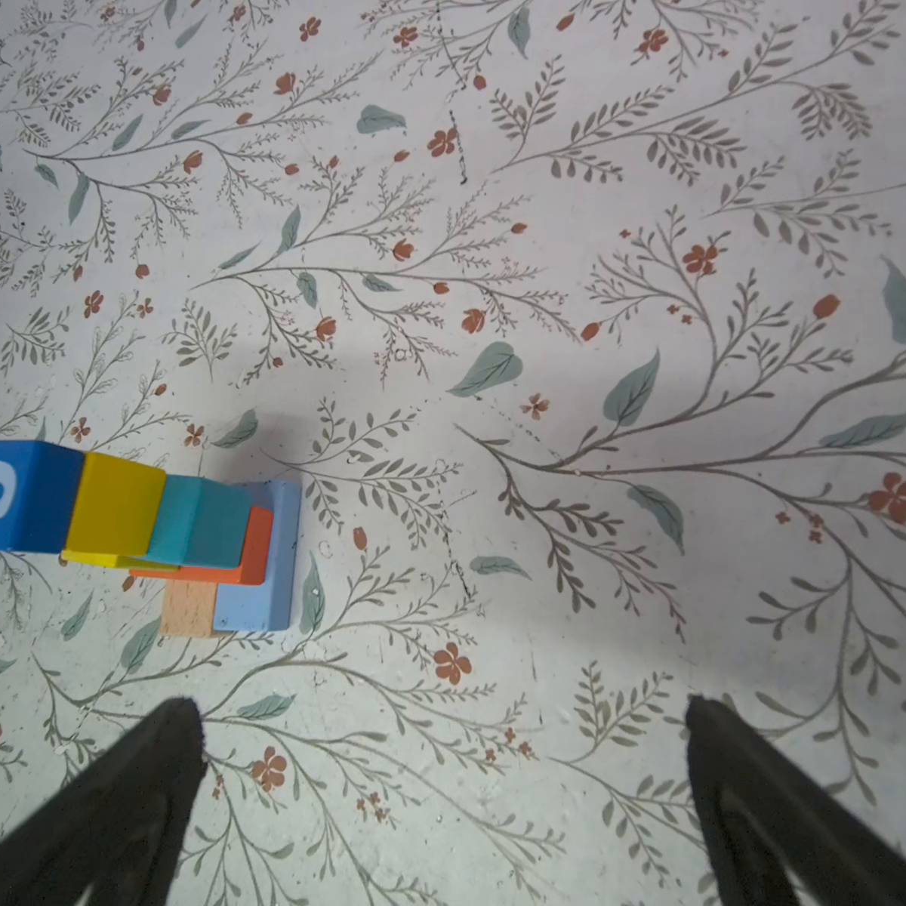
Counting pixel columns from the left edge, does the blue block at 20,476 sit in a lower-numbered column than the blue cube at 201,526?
Yes.
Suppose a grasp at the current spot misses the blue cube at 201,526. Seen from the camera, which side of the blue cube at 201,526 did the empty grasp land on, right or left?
Right.
